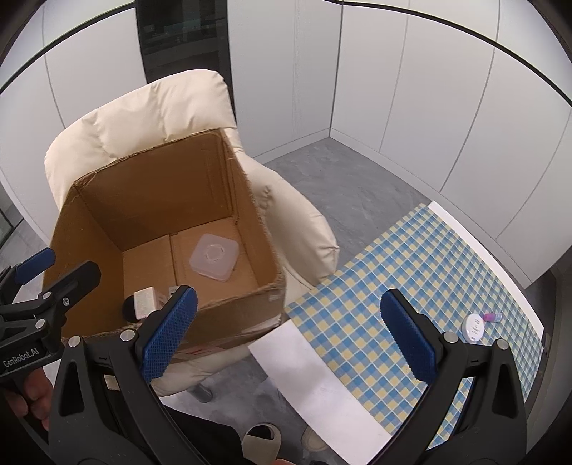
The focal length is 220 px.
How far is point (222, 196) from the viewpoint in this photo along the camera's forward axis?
1.412 ft

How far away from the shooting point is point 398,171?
1.26 metres

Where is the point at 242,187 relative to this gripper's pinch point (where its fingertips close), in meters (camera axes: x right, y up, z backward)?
(-0.059, 0.086, -0.151)

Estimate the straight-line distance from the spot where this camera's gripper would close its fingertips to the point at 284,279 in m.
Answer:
0.05

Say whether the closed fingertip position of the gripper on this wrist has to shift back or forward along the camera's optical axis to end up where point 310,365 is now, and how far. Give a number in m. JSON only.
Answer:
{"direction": "forward", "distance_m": 0.139}

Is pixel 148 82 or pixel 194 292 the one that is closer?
pixel 194 292

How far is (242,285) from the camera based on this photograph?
1.276ft

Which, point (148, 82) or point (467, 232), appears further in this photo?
point (148, 82)

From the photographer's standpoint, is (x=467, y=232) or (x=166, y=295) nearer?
(x=166, y=295)

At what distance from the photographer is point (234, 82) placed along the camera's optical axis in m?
0.85

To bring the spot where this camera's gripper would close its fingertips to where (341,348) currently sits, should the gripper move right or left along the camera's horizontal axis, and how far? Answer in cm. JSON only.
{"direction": "right", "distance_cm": 7.9}

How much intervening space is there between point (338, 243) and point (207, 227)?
0.66 metres

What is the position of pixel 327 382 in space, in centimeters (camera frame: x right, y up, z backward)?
(5.7, -22.2, -25.0)

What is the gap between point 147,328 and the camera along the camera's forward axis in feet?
0.22

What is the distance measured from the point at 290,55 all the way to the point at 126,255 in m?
1.15

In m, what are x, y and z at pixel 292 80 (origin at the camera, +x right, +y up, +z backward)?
(0.032, 0.809, -1.038)

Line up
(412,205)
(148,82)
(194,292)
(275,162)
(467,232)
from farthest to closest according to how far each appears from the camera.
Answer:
1. (275,162)
2. (412,205)
3. (148,82)
4. (467,232)
5. (194,292)

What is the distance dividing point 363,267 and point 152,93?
60.5 cm

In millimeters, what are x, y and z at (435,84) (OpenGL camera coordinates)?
(752, 715, -750)

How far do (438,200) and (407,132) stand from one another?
1.494 ft

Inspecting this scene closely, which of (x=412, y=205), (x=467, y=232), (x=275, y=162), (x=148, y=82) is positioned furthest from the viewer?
(x=275, y=162)

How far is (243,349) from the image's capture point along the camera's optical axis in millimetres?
335

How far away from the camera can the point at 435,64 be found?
673 millimetres

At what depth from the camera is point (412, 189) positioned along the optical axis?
1220 millimetres

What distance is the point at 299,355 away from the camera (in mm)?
278

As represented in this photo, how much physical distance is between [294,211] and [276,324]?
0.592ft
